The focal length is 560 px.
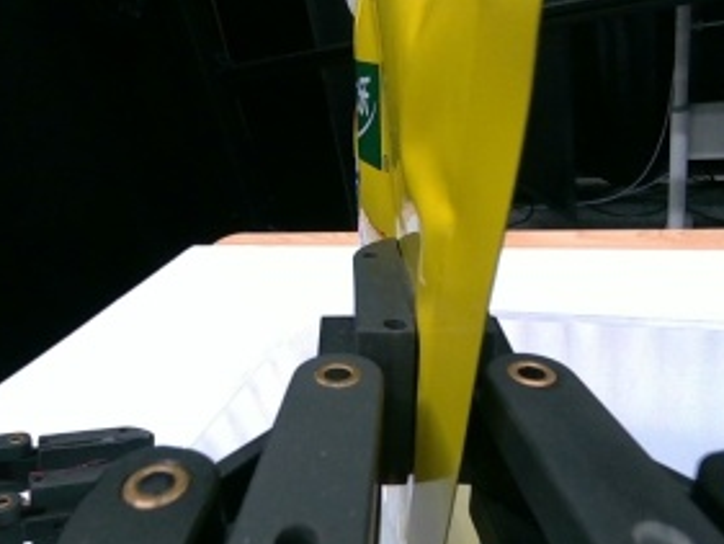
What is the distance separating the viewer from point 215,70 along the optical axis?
4.505ft

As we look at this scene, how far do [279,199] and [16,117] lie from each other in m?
0.671

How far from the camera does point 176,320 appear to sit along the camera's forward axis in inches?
18.12

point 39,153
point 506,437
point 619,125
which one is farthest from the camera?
point 619,125

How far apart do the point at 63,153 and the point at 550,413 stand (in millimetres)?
1288

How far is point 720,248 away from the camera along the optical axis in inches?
14.76

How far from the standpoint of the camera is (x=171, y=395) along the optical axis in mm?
371

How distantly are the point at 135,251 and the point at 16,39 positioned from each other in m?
0.500

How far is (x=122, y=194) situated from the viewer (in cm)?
128.4

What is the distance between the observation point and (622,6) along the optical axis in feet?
3.023

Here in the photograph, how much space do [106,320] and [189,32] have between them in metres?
1.038

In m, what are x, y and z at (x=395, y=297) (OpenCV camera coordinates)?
(0.005, 0.004, 0.091)

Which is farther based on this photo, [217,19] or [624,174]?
[624,174]

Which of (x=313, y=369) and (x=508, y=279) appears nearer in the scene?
(x=313, y=369)

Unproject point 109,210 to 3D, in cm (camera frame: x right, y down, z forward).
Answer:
(-57.6, -14.1, 125.9)

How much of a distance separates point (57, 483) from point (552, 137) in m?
1.560

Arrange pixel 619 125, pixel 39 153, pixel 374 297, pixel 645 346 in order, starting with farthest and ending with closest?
pixel 619 125 → pixel 39 153 → pixel 645 346 → pixel 374 297

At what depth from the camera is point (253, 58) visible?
53.55 inches

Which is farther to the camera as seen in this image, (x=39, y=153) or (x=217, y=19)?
(x=217, y=19)

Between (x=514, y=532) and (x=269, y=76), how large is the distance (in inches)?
53.80

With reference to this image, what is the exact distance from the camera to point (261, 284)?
483 mm

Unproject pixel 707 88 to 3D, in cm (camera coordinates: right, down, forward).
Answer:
(89.3, -47.4, 144.9)

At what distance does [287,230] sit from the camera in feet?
5.280
